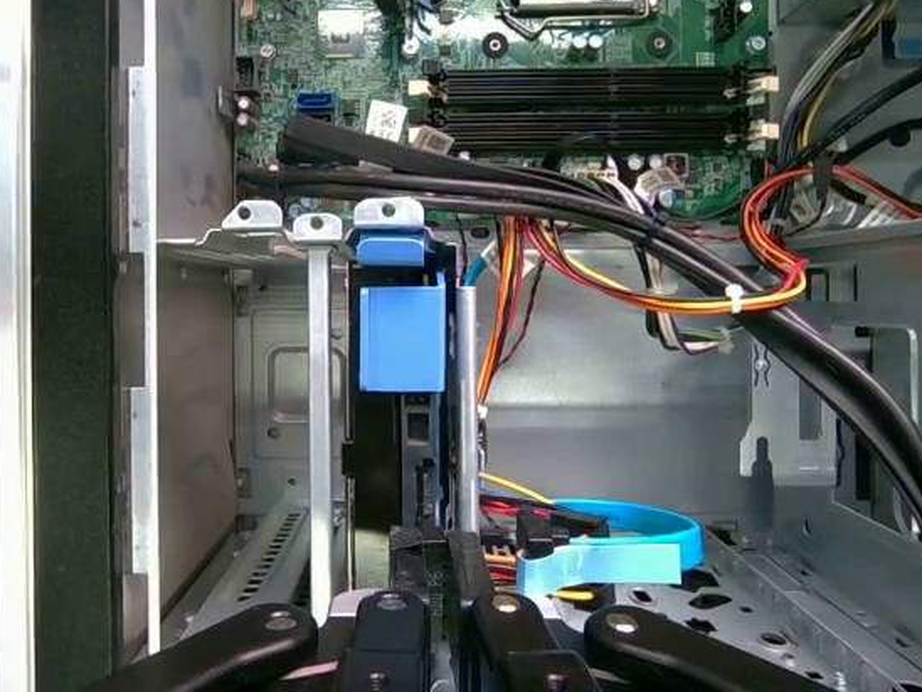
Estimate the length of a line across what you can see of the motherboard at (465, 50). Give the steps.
Real size ≈ 24.3 cm
Opposite edges: (238, 50), (768, 50)
Size in pixels = 768 - 238 = 530 px
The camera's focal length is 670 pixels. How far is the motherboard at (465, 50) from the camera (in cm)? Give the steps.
Distance from the camera = focal length × real size / size in pixels = 670 × 24.3 / 530 = 30.7 cm
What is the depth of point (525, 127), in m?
0.300
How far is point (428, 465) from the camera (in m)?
0.170
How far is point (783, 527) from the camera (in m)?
0.299
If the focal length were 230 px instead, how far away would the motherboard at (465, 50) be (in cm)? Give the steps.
Distance from the camera = focal length × real size / size in pixels = 230 × 24.3 / 530 = 10.5 cm
